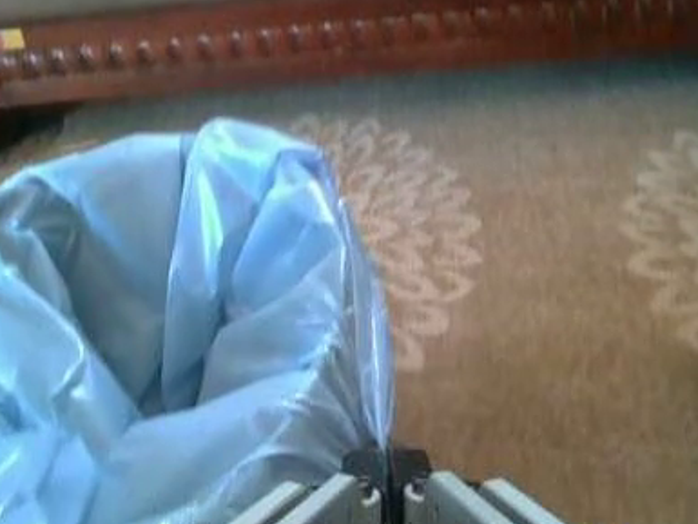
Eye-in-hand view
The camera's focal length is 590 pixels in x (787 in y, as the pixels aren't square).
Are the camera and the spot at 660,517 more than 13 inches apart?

Yes

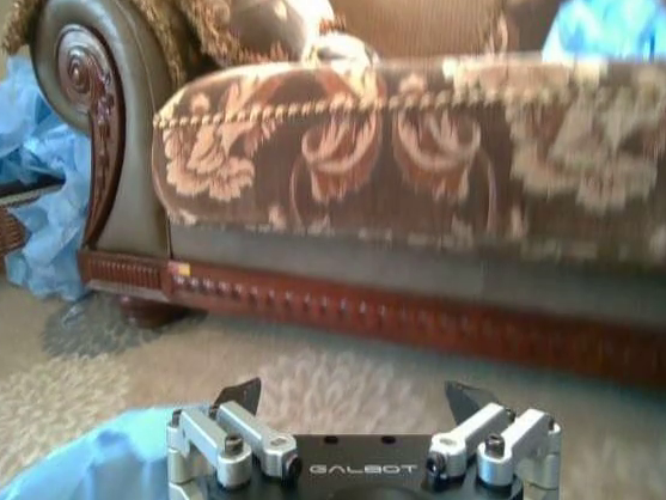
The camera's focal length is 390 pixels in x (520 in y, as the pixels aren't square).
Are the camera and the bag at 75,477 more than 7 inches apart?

Yes

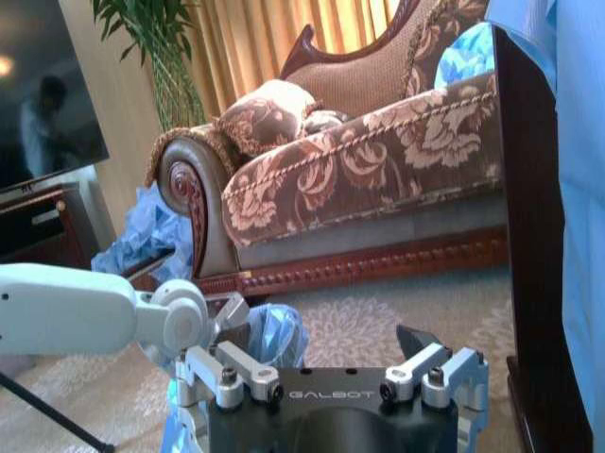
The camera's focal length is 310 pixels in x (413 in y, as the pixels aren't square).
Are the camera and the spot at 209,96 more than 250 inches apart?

No

